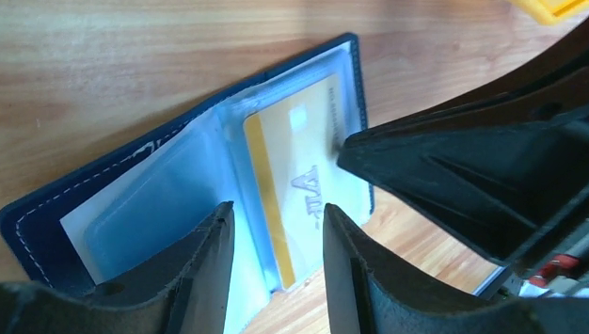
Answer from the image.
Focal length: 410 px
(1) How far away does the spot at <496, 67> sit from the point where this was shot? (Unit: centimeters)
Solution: 31 cm
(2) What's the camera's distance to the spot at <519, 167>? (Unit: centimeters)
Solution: 15 cm
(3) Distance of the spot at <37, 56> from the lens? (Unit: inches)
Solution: 4 in
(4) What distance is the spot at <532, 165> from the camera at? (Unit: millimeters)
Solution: 150 mm
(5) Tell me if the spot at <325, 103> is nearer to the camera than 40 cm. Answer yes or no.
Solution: yes
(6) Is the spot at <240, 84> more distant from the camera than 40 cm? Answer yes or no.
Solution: no
